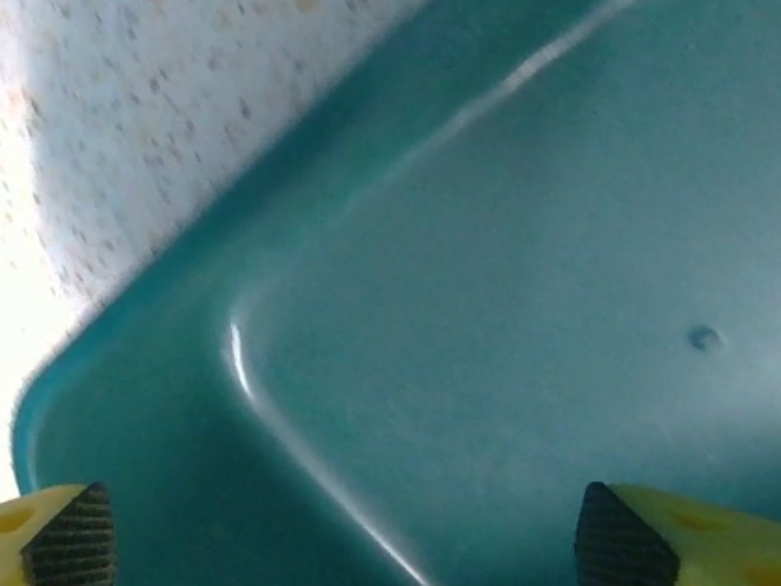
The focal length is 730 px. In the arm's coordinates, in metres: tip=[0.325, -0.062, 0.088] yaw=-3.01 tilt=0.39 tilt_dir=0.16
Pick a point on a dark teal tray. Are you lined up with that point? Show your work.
Dark teal tray: at (597, 233)
Spot straight below the gripper: (479, 257)
Gap right in the image: about 0.024 m
Gap up in the image: about 0.010 m
Image right, in the arm's axes = (cos(yaw), sin(yaw)) = (cos(-3.01), sin(-3.01)) = (-0.991, -0.131)
Image up, in the arm's axes = (-sin(yaw), cos(yaw)) = (0.131, -0.991)
Move = gap right * image right + gap up * image up = 0.024 * (-0.991, -0.131) + 0.010 * (0.131, -0.991) = (-0.022, -0.013) m
Goal = tip + move = (0.325, -0.062) + (-0.022, -0.013) = (0.303, -0.075) m
Distance to move = sqrt((-0.022)^2 + (-0.013)^2) = 0.026 m
Lined up (within 0.02 m)? 0.026 >= 0.02, so no
